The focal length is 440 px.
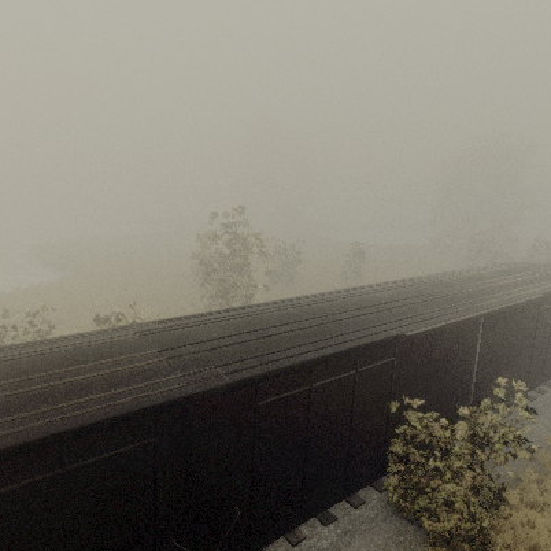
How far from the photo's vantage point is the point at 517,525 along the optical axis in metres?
11.9

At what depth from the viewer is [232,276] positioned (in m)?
24.0

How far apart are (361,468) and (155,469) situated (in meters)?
5.46

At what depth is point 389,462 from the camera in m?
10.6

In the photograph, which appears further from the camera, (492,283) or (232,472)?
(492,283)

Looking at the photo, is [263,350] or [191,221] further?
[191,221]

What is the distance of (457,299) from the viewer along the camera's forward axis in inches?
518

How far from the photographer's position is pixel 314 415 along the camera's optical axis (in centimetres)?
903

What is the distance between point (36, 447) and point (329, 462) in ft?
20.1

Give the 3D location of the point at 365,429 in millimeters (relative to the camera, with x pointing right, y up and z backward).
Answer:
(1992, -3457, -10272)

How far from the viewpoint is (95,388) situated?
6602 millimetres

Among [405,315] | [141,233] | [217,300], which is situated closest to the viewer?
[405,315]

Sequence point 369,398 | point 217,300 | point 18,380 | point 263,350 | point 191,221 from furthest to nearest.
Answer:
point 191,221 > point 217,300 > point 369,398 > point 263,350 > point 18,380

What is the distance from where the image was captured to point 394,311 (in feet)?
37.6

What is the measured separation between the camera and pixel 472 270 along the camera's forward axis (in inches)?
699
